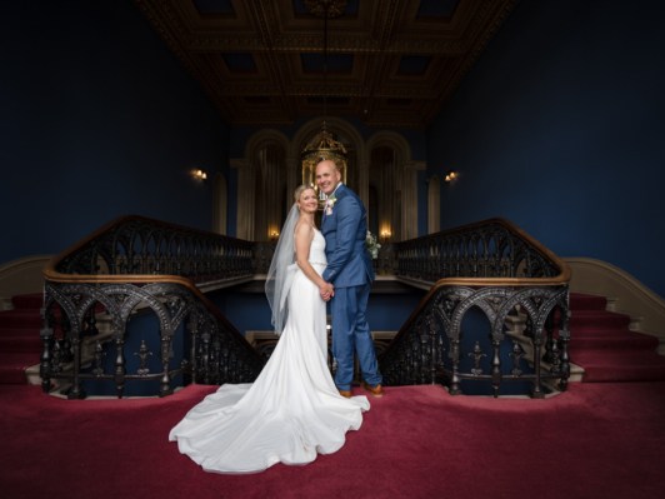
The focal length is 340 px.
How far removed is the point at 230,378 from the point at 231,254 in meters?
5.34

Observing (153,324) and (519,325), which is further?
(153,324)

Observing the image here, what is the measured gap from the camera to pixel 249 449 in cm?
192

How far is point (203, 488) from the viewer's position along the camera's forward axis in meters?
1.67

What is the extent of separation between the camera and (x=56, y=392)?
2972 mm

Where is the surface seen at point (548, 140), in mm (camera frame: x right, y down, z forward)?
(3825, -1927, 6059)

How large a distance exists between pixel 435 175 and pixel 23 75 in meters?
10.9

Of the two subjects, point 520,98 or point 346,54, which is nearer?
point 520,98

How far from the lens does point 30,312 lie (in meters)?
4.27

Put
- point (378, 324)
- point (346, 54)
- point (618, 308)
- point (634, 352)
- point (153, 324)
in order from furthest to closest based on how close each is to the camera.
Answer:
point (378, 324) > point (346, 54) > point (153, 324) > point (618, 308) > point (634, 352)

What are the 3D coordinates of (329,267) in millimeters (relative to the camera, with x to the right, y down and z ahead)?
(-22, 136, 2680)

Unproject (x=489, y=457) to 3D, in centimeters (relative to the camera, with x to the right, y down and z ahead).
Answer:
(90, 119, 196)

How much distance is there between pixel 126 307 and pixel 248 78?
30.6ft

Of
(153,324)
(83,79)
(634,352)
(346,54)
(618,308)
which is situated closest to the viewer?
(634,352)

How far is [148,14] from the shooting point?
23.5 feet

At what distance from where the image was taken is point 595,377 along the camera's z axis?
10.8 ft

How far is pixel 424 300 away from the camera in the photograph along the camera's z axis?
3348mm

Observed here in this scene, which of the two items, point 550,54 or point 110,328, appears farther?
point 550,54

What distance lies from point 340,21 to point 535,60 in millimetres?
4284

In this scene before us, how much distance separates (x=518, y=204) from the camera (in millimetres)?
6974

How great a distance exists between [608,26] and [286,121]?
9.96 m

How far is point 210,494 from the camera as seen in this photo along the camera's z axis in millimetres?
1628

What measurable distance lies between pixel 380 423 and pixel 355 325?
0.75 m
